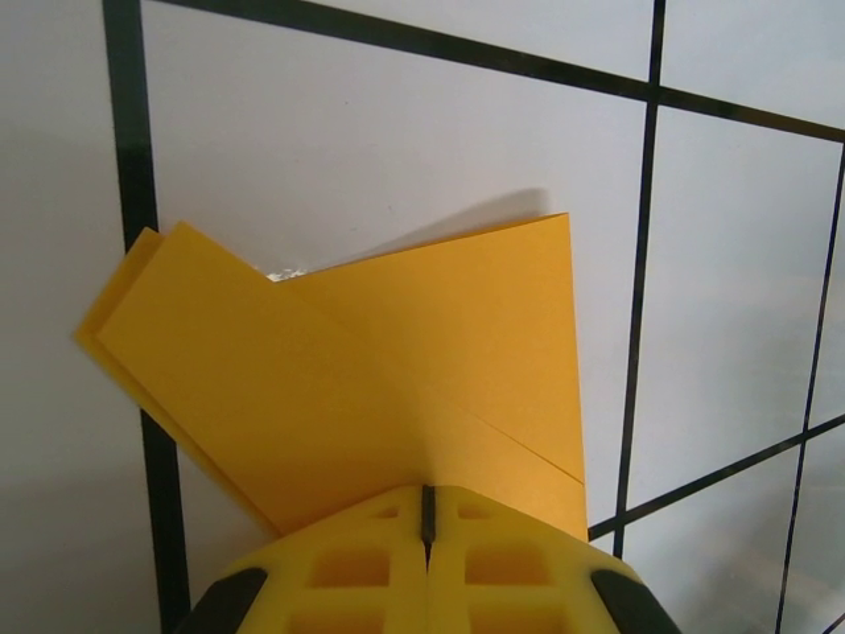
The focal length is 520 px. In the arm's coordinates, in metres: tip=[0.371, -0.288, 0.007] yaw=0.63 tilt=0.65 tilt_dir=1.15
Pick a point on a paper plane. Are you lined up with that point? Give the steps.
Paper plane: pixel (396, 357)
Going straight down, the gripper lands at: (423, 506)
Offset right in the picture: about -0.006 m
Offset up in the picture: about 0.029 m
Picture right, in the arm's axes = (cos(yaw), sin(yaw)) = (cos(0.63), sin(0.63)) = (0.808, 0.589)
Picture up, in the arm's axes = (-sin(yaw), cos(yaw)) = (-0.589, 0.808)
Move = offset right * picture right + offset up * picture up = -0.006 * (0.808, 0.589) + 0.029 * (-0.589, 0.808) = (-0.022, 0.020) m
Goal = tip + move = (0.371, -0.288) + (-0.022, 0.020) = (0.349, -0.268) m
Length of the move = sqrt((-0.022)^2 + 0.020^2) = 0.030 m
Lined up (within 0.02 m)? 0.030 >= 0.02, so no
